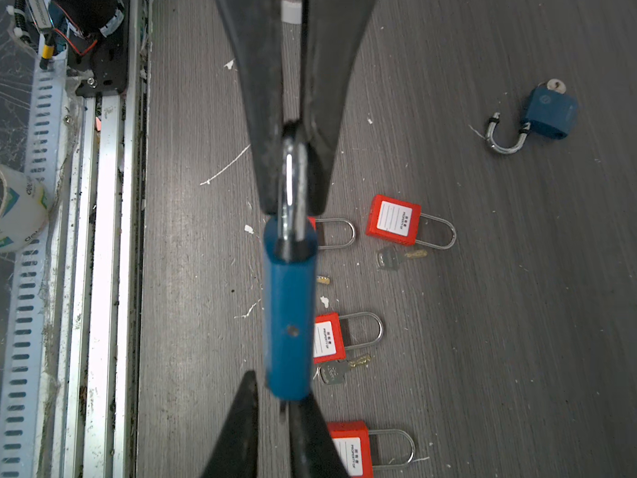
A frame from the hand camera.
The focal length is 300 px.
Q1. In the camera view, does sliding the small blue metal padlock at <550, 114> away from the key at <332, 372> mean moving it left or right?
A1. Right

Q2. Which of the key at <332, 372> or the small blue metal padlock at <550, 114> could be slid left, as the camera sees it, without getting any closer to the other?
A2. The key

